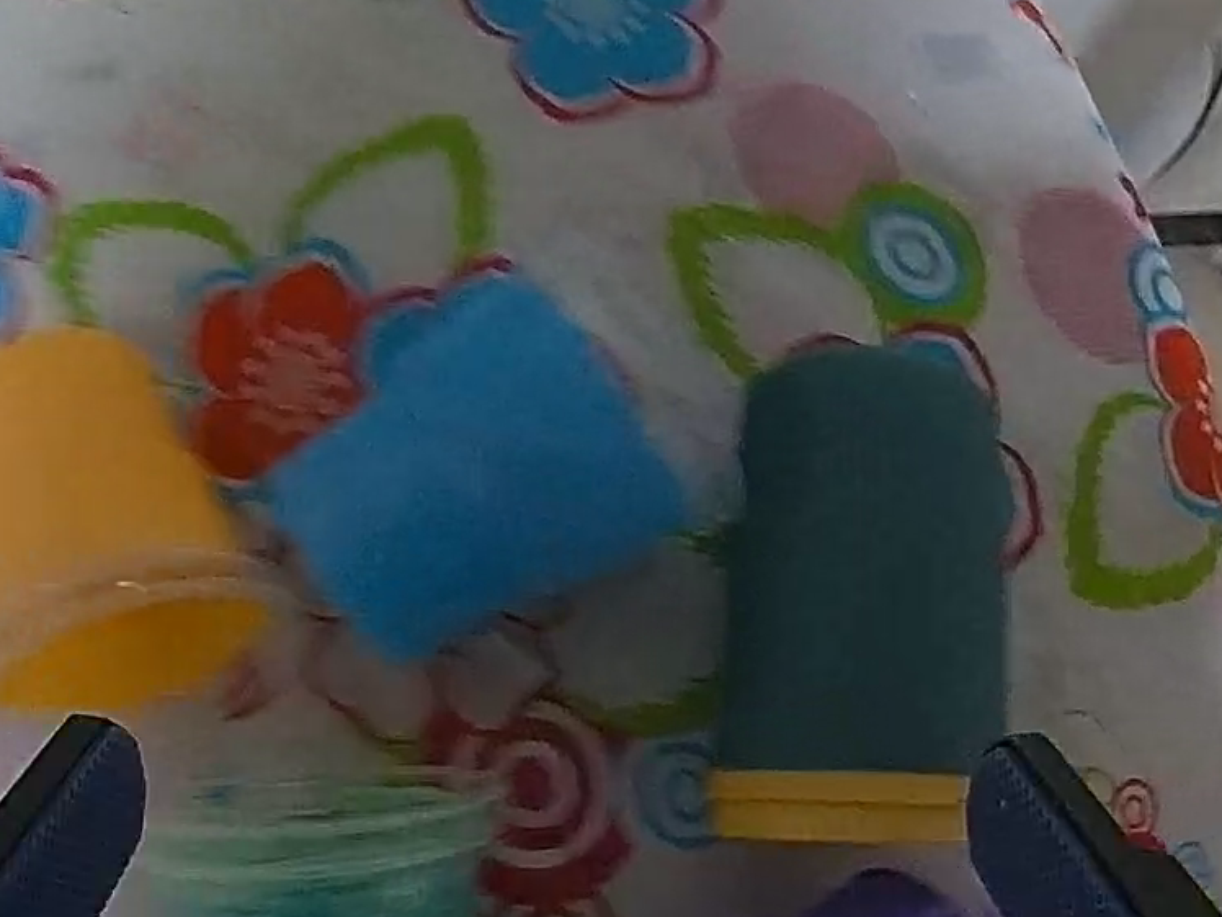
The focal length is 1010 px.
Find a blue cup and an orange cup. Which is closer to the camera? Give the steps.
Blue cup: at (499, 474), depth ≈ 19.2 cm
Orange cup: at (108, 585), depth ≈ 17.1 cm
Depths: 17.1 < 19.2
Closer: orange cup
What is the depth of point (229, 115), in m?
0.290
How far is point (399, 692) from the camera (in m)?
0.234
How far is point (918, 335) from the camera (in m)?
0.276
